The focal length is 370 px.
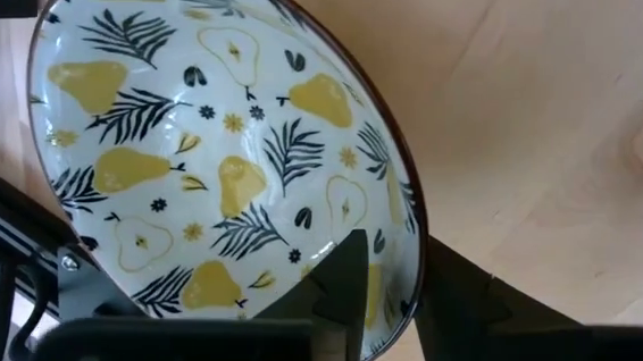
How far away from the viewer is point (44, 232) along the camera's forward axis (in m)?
0.247

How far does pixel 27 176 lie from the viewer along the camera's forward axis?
0.257 m

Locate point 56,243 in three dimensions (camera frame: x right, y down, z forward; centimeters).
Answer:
(-16.9, 4.0, 24.1)

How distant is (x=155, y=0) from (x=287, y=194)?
7.1cm

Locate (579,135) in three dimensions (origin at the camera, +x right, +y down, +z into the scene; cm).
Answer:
(8.2, -1.4, 11.1)

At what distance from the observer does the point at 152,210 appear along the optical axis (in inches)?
5.48

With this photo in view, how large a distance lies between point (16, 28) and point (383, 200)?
0.218 meters

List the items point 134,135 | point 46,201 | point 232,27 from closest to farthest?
point 232,27 → point 134,135 → point 46,201

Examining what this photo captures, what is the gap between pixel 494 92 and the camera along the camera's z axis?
116 millimetres

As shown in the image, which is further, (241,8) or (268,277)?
(268,277)

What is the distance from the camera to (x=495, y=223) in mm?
136

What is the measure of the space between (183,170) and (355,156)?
0.222ft

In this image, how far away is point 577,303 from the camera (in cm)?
13.6

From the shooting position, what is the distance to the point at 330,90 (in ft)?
0.347

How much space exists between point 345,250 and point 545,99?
0.082 meters

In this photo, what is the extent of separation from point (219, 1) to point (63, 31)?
49 millimetres

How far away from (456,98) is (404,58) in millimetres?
22

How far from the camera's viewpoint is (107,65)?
0.388 ft

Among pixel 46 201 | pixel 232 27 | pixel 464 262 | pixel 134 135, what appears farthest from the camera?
pixel 46 201

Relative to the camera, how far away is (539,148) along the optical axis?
0.118 metres

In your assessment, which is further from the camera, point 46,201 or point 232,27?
point 46,201

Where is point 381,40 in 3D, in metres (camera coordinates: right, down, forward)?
(0.020, -0.048, 0.124)

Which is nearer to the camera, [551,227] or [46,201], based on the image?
[551,227]
